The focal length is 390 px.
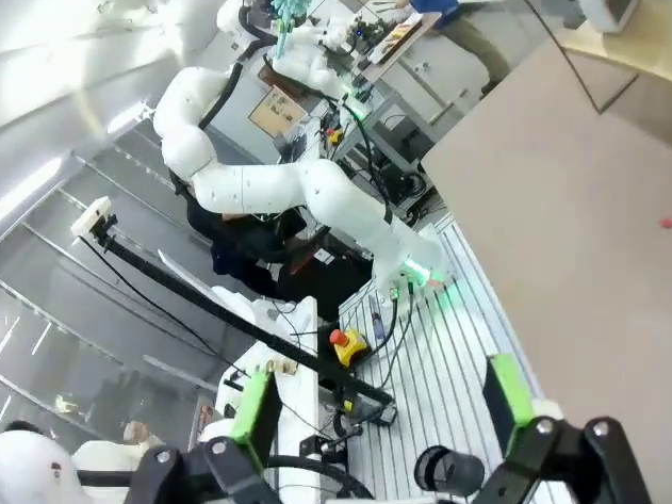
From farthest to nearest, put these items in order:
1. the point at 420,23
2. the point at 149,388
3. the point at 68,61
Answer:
the point at 149,388 > the point at 68,61 > the point at 420,23

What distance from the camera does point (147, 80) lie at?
3706 millimetres

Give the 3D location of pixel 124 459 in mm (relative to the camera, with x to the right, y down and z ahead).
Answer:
(-692, 676, 1005)

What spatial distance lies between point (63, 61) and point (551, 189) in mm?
3101

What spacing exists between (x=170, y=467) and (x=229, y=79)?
92.0 cm

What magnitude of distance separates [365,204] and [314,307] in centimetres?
44.1

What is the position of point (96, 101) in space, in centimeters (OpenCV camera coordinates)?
(-229.8, -146.8, 304.5)

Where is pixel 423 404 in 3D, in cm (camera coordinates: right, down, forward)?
(16.9, 29.2, 69.5)

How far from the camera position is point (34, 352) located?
7.245ft

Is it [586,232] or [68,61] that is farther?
[68,61]

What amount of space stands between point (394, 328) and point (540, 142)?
0.544 m

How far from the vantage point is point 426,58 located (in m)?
2.429

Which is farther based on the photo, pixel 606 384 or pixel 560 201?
pixel 560 201

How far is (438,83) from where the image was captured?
2.497m

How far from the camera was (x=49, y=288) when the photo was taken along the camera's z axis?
100.11 inches

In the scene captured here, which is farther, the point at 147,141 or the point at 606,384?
the point at 147,141

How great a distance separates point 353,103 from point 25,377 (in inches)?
116.19

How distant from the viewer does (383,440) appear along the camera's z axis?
723 mm

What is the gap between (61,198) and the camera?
2988 mm

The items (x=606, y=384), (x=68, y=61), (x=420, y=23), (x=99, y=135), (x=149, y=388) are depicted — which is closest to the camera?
(x=606, y=384)

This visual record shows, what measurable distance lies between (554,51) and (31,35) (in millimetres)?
2677

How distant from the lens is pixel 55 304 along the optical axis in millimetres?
2531

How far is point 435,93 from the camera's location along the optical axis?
2.534 metres
